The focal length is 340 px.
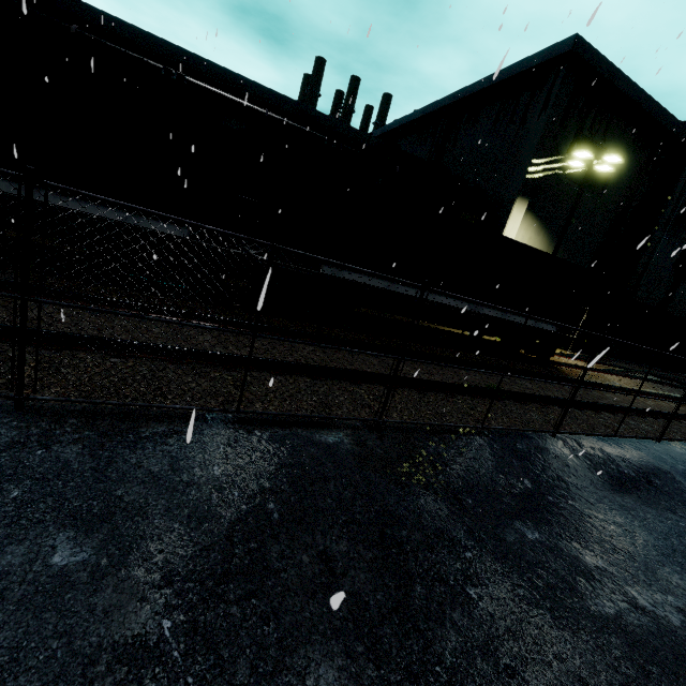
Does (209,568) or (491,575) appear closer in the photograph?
(209,568)

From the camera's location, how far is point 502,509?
15.0ft

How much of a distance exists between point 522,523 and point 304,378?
12.0 feet

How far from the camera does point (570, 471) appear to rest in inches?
240

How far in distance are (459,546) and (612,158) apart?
20045 mm

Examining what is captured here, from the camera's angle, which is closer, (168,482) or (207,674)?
(207,674)

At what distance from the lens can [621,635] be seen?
321 centimetres

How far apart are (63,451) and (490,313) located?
39.3ft

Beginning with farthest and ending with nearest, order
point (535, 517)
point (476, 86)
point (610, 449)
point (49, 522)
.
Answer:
1. point (476, 86)
2. point (610, 449)
3. point (535, 517)
4. point (49, 522)

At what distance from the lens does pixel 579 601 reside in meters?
3.45

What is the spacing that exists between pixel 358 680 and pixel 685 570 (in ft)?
16.0

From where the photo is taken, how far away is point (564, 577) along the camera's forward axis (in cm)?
372

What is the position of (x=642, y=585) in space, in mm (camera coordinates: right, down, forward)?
(3429, 2779, 3926)

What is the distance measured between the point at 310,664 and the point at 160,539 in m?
1.33

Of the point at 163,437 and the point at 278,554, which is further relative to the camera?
the point at 163,437

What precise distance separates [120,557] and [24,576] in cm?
49

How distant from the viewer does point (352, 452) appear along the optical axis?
4.31 m

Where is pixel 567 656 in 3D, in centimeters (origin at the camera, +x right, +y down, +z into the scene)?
(187, 261, 286)

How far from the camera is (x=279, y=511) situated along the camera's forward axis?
3.21 meters

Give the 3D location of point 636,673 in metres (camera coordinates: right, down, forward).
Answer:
(2.46, 2.78, 2.88)

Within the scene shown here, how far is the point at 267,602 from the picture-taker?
2.39 meters

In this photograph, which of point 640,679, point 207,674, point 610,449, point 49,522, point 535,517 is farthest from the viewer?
point 610,449

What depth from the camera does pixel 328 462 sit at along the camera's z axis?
398 centimetres
